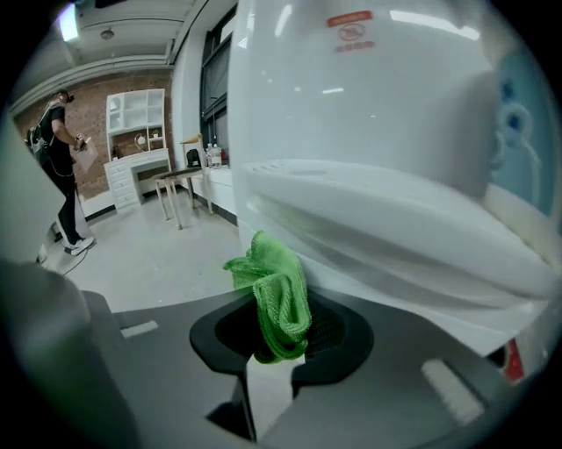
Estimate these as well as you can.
the point at x=337, y=283 depth (from camera) (metres): 0.080
camera-to-point at x=318, y=295 distance (metres): 0.084
Euclidean distance the point at x=318, y=295 to the point at x=169, y=181 (metres): 1.070
distance from camera to the point at x=210, y=208 (metres): 1.106
nearest pick (the point at x=226, y=218, the point at x=353, y=302): point at x=353, y=302
